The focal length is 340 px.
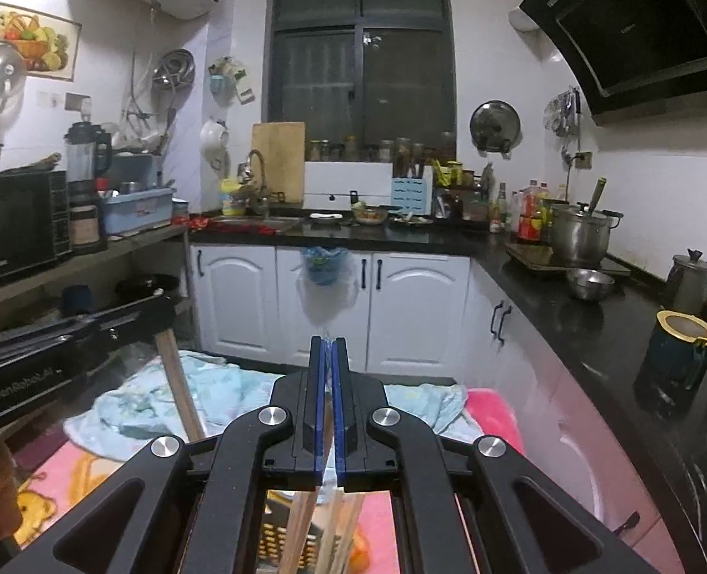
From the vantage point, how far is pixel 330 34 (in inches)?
67.20

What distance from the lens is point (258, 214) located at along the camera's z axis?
1775 mm

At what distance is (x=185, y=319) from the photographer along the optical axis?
1.508 metres

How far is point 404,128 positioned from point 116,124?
5.008ft

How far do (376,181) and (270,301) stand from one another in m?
0.871

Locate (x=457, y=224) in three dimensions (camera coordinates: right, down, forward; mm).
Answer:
(546, -317, 1702)

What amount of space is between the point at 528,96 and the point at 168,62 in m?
1.980

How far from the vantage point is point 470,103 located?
1.612 metres

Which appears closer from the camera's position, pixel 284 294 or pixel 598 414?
pixel 598 414

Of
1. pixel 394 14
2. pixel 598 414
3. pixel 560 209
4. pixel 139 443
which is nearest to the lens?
pixel 598 414

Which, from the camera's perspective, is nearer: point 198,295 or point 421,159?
point 198,295

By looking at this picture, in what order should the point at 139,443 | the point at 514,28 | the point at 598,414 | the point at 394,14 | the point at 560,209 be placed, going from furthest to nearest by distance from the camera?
the point at 394,14 → the point at 514,28 → the point at 560,209 → the point at 139,443 → the point at 598,414

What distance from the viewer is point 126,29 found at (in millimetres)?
1011

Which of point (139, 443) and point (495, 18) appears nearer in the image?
point (139, 443)

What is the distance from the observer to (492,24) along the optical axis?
1435mm

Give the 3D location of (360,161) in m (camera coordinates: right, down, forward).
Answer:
(0.045, -0.695, 1.819)

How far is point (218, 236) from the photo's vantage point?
1.422 metres

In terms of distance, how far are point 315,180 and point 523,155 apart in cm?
120.3

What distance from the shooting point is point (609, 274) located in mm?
819

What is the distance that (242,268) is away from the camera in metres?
1.457

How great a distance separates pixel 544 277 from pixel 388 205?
1.087 m

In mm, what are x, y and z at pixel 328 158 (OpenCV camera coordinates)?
(-134, -727, 1841)

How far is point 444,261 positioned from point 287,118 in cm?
133.0
